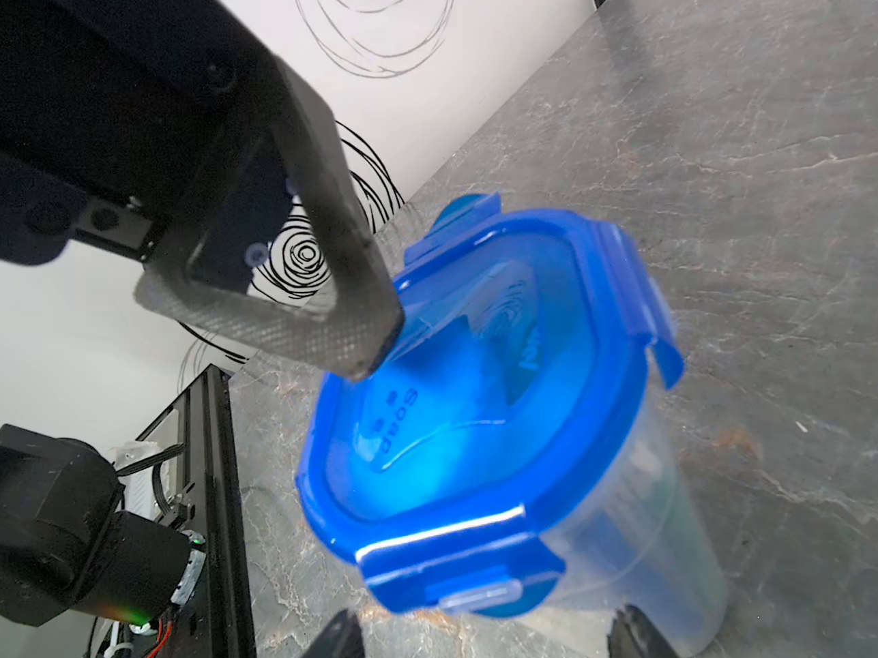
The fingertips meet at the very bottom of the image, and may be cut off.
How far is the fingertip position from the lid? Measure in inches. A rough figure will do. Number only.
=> 2
